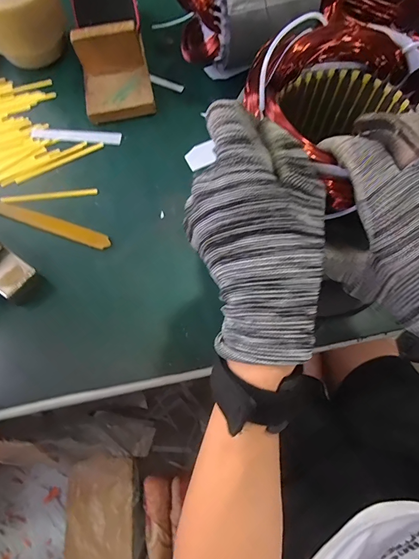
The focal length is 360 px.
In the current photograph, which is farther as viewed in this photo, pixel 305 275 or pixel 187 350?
pixel 187 350

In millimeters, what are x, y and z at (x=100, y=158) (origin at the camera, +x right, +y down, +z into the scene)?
(-128, -143, 426)

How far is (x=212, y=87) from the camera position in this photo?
1.517 feet

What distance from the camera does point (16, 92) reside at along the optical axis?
46.5 cm

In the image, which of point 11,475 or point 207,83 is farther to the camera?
point 11,475

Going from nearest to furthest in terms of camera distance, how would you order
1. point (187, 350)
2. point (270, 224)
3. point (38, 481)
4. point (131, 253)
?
point (270, 224)
point (187, 350)
point (131, 253)
point (38, 481)

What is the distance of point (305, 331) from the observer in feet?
0.634

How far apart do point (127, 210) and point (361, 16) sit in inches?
15.99

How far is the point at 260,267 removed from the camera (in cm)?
18.4

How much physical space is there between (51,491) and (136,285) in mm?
662

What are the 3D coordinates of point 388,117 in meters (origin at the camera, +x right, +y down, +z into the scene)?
(0.093, -0.084, 0.188)

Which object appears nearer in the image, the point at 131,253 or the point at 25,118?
the point at 131,253

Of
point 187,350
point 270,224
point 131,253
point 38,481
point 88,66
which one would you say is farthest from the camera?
point 38,481

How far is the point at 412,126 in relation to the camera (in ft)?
0.614

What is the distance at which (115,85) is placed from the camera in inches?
17.41

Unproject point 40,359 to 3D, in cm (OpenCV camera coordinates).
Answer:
(-16.5, 7.8, 35.3)

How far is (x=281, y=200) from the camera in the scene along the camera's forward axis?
0.587ft

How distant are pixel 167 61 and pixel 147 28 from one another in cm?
7.6

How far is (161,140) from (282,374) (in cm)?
34.1

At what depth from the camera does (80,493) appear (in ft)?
2.242

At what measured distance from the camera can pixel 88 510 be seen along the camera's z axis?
66.1 cm

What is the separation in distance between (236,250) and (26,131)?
0.388 meters

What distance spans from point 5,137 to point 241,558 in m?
0.487
